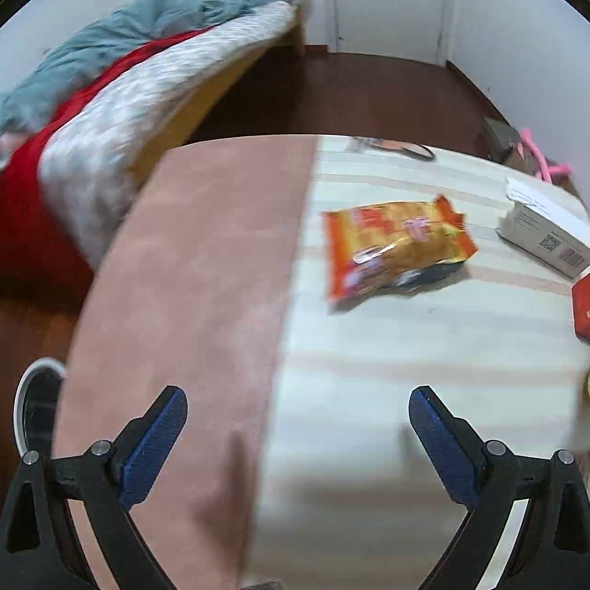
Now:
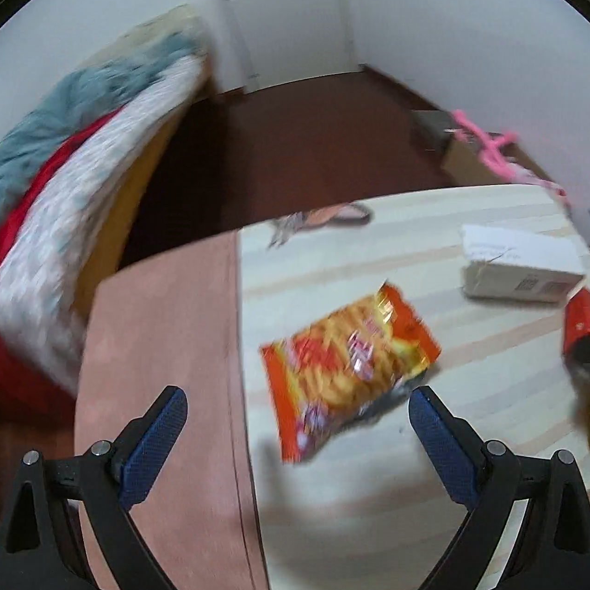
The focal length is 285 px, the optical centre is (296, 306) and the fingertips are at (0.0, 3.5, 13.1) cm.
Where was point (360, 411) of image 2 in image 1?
[402, 279]
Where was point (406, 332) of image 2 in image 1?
[456, 221]
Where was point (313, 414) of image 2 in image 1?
[366, 259]
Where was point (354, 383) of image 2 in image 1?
[407, 244]
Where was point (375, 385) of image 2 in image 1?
[422, 255]
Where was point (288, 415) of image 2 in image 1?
[344, 258]
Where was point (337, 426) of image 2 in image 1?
[381, 283]
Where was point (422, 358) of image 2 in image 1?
[461, 253]
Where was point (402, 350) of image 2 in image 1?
[450, 232]
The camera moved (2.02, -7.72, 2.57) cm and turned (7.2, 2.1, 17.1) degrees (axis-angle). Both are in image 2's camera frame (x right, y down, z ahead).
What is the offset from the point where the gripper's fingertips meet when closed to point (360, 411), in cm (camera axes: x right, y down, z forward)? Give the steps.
Same point in image 1: (402, 279)
Lens distortion: too large to triangulate
Depth by eye ≈ 15.6 cm
Right of the camera ≈ 3.7 cm
Down from the camera ≈ 6.2 cm
From the fingertips = (right, down, depth) - fingertips = (3.7, 6.2, 15.6) - (0.0, 3.5, 13.1) = (3.7, 2.7, 2.5) cm
Would the fingertips close on that exact spot? no
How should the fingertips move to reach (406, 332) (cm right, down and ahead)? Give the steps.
Same point in image 1: (456, 221)
Lens distortion: too large to triangulate
Depth by eye ≈ 15.4 cm
Right of the camera ≈ 6.3 cm
Down from the camera ≈ 1.5 cm
From the fingertips = (right, down, depth) - fingertips = (6.3, 1.5, 15.4) - (0.0, 3.5, 13.1) = (6.3, -2.0, 2.3) cm
Would the fingertips close on that exact spot? no
